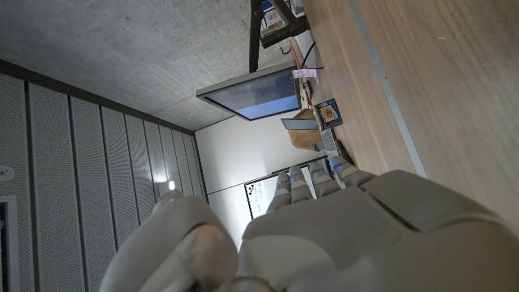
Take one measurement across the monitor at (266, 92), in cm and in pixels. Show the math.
Actual span ≈ 36.1 cm
Edge pixels: (217, 106), (297, 84)
Span in pixels = √((297 - 217)² + (106 - 84)²) = 83 px
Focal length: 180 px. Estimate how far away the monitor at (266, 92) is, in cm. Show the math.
Distance = focal length × actual span / span in pixels = 180 × 36.1 / 83 = 78.3 cm
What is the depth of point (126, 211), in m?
1.44
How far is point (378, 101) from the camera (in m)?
0.29
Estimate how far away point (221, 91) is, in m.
0.66
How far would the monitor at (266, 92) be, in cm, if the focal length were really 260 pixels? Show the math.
Distance = focal length × actual span / span in pixels = 260 × 36.1 / 83 = 113.1 cm
